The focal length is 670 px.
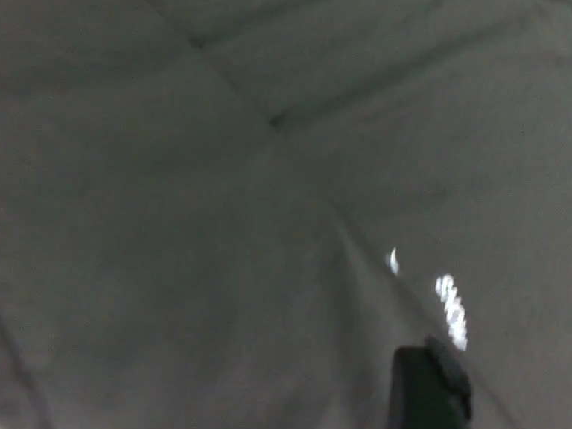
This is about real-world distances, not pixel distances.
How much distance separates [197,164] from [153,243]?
0.165 ft

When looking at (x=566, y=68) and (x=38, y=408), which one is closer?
(x=38, y=408)

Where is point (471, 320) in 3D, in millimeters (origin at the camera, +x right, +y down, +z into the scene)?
(98, 56, 360)

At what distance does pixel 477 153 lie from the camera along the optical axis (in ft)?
1.280

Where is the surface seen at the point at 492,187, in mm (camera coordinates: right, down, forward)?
(117, -15, 385)

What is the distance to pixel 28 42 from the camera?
0.370 metres

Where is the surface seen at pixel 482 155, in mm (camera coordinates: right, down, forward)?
(112, -34, 390)

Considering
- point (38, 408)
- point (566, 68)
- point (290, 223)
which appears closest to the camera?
point (38, 408)

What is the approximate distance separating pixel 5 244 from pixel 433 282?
0.729 feet

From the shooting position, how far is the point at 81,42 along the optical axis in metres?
0.375

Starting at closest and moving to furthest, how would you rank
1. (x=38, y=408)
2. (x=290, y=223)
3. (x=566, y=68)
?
(x=38, y=408) → (x=290, y=223) → (x=566, y=68)

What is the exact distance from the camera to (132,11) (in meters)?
0.385

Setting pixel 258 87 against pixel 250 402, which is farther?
pixel 258 87

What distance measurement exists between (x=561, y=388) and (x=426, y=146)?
5.81 inches

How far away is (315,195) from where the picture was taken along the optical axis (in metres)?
0.368

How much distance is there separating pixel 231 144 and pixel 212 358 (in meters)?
0.116

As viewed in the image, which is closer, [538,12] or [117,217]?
[117,217]

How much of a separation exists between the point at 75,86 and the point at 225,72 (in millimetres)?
82

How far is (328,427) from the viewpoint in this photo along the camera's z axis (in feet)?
1.088

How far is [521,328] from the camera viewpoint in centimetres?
36.4

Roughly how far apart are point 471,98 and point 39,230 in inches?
9.95

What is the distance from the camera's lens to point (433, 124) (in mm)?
391

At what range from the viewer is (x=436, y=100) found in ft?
1.298
